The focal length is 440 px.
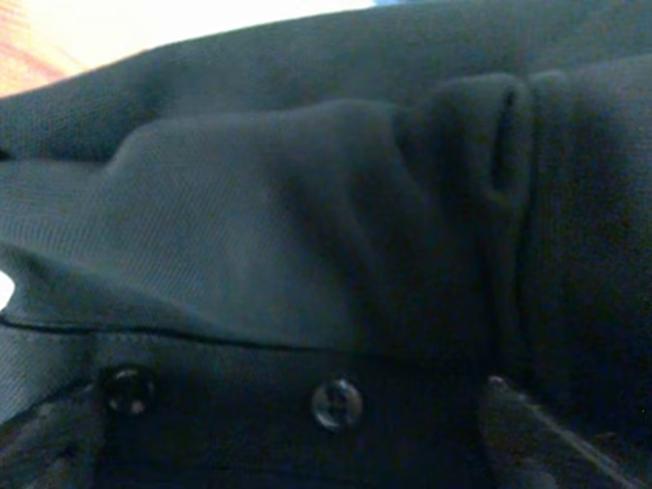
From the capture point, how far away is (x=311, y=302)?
0.094 meters

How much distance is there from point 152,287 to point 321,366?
0.038m

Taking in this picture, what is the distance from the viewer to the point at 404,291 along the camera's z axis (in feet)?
0.319

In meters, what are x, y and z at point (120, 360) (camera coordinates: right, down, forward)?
(-0.043, 0.024, 0.088)

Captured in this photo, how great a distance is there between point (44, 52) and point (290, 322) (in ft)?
1.011

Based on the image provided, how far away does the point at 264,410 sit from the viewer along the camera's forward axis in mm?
90

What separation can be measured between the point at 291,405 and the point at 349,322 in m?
0.021

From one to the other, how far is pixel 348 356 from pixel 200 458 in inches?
1.43

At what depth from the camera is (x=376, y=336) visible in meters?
0.096

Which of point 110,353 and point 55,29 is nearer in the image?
point 110,353

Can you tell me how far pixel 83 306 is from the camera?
86mm

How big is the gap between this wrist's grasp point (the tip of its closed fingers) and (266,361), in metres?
0.010

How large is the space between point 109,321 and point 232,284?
0.088 feet

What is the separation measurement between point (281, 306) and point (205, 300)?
0.016 meters

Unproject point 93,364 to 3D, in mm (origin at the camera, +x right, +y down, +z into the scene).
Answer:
(-48, 25, 86)

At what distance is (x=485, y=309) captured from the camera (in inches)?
3.87

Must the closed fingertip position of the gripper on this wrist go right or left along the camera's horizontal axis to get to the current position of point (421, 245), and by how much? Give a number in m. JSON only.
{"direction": "right", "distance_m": 0.029}

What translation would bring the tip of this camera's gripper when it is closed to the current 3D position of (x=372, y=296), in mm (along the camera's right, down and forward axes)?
(18, -23, 1)

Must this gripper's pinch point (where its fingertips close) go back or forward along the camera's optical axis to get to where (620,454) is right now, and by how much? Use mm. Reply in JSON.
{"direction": "back", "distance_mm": 27}

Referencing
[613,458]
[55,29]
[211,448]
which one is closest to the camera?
[613,458]

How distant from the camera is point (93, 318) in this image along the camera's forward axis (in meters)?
0.087

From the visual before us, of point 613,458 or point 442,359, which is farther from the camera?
point 442,359

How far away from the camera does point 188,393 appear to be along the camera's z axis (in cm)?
8.9

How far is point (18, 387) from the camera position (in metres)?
0.083

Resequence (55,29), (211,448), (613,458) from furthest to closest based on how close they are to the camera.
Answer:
(55,29) > (211,448) > (613,458)

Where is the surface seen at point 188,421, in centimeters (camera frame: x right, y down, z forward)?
(-2.8, 3.6, 8.8)
